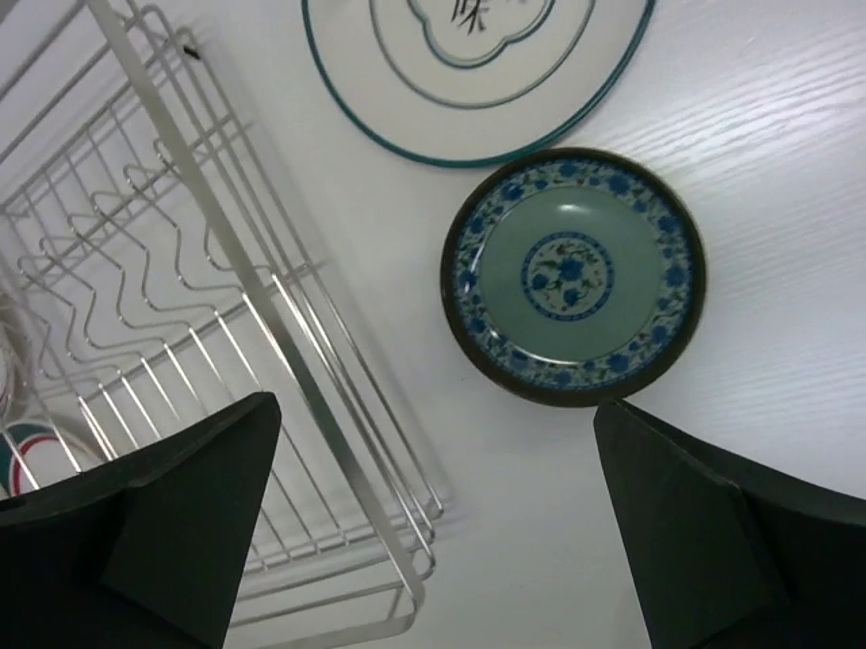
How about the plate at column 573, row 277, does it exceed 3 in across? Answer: Yes
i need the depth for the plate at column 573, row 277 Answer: About 12.6 in
